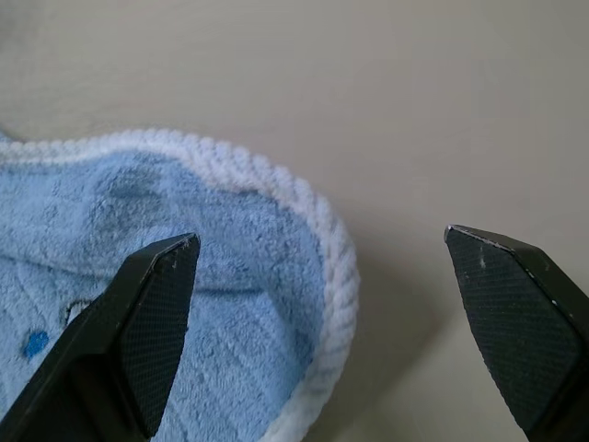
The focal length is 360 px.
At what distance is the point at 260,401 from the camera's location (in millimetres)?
111

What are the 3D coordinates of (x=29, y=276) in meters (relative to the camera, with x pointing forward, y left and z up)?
(0.135, 0.098, -0.021)

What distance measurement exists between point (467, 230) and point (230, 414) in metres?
0.089

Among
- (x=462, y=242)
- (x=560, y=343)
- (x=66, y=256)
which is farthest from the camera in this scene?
(x=66, y=256)

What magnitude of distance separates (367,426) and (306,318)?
4.0 cm

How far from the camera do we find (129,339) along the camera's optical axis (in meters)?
0.061

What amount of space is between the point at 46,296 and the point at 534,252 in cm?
15.1

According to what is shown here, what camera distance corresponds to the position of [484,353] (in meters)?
0.084

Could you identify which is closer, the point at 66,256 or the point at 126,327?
the point at 126,327

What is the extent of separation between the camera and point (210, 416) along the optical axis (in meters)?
0.113

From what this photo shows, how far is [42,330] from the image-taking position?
129 millimetres

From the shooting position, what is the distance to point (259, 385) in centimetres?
11.2

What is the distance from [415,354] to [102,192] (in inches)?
4.68

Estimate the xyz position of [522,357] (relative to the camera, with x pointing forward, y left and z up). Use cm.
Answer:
(7.0, -4.5, -2.7)

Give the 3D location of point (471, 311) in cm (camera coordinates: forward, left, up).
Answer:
(9.0, -4.5, -2.3)

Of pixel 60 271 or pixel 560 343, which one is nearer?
pixel 560 343

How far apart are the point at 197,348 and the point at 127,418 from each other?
5.3cm

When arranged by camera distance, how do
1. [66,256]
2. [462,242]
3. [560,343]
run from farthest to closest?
1. [66,256]
2. [462,242]
3. [560,343]

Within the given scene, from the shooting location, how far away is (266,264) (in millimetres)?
108

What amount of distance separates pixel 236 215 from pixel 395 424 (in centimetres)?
7.9

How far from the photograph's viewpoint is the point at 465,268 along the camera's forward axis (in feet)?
0.304

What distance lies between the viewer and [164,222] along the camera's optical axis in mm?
122

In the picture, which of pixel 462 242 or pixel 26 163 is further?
pixel 26 163
